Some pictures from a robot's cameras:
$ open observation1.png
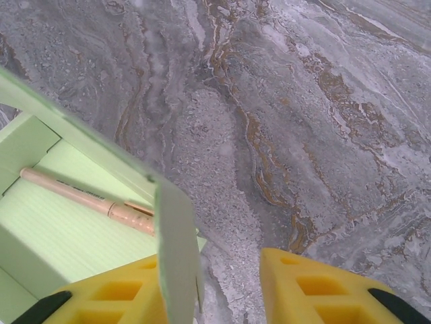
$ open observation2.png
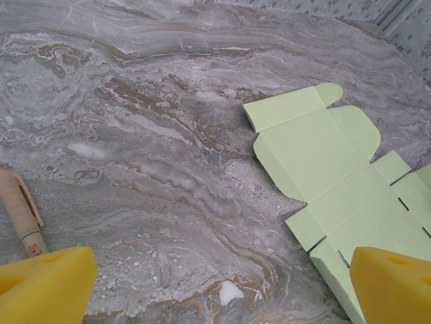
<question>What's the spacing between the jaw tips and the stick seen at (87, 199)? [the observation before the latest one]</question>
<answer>15.2 centimeters</answer>
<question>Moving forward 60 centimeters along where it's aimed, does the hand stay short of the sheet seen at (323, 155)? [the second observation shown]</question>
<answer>No</answer>
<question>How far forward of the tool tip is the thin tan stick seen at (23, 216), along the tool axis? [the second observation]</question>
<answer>9.0 centimeters</answer>
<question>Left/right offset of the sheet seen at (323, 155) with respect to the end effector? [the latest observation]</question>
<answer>13.4 centimeters to the right</answer>
